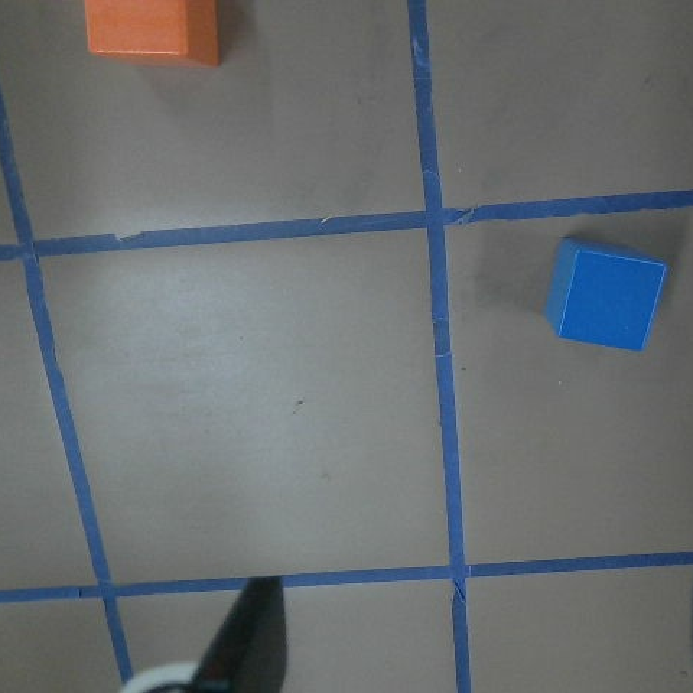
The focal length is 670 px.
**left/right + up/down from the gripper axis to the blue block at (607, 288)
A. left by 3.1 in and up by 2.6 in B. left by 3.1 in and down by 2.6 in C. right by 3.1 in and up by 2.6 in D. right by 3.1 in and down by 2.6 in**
C

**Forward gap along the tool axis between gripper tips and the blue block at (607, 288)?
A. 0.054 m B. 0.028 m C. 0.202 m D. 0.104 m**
C

